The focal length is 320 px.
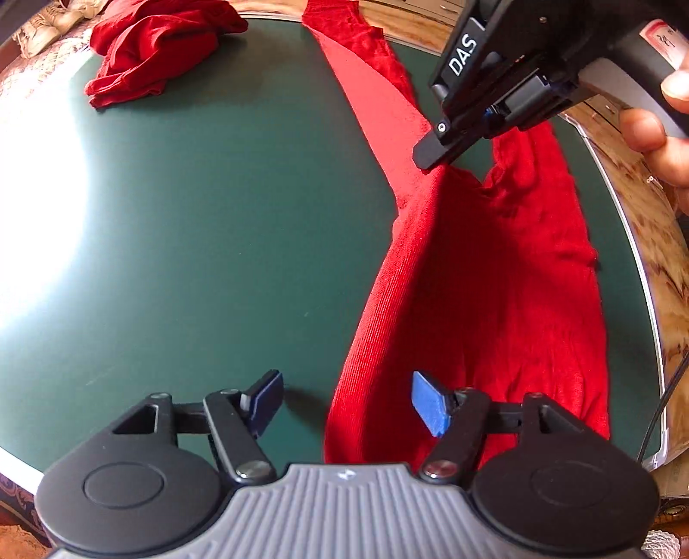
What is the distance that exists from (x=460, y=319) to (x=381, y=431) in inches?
3.20

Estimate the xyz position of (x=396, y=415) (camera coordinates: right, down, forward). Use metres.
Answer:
(0.024, 0.060, 0.150)

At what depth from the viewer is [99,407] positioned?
0.119m

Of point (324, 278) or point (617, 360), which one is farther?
point (617, 360)

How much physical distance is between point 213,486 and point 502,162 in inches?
11.90

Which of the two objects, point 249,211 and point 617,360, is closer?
point 249,211

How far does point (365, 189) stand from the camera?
20.5 cm

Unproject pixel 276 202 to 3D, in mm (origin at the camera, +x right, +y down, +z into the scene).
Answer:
(-43, -56, 184)

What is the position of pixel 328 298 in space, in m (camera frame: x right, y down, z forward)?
(-0.010, 0.002, 0.171)

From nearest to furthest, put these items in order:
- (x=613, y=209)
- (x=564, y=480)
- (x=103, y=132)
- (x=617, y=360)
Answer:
(x=564, y=480)
(x=103, y=132)
(x=617, y=360)
(x=613, y=209)

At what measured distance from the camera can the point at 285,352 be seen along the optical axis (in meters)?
0.155

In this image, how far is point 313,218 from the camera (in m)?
0.187

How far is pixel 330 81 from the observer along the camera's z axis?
0.245 meters

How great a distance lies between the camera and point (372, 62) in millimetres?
267

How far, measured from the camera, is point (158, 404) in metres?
0.079

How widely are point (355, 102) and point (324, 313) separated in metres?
0.174

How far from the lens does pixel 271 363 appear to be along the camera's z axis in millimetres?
152

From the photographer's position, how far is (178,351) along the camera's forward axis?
0.141m

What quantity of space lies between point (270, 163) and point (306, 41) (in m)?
0.208

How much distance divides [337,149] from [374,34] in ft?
0.764

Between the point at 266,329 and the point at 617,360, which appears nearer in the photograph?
the point at 266,329

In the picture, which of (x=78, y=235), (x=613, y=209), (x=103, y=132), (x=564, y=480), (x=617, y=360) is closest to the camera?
(x=564, y=480)

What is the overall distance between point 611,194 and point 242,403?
0.520 m
